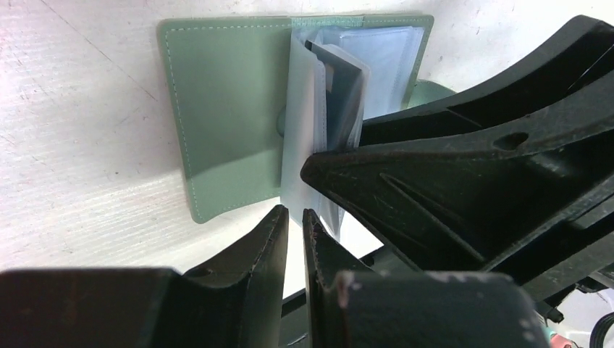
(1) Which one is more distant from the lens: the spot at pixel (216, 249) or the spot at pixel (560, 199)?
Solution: the spot at pixel (216, 249)
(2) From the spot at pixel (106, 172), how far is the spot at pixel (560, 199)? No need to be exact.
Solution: 18cm
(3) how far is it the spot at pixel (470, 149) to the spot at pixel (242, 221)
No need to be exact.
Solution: 15cm
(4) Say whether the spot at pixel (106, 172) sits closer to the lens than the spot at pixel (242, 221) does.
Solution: yes
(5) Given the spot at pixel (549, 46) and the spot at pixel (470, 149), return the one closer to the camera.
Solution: the spot at pixel (470, 149)
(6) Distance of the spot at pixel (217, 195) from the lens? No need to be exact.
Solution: 18cm
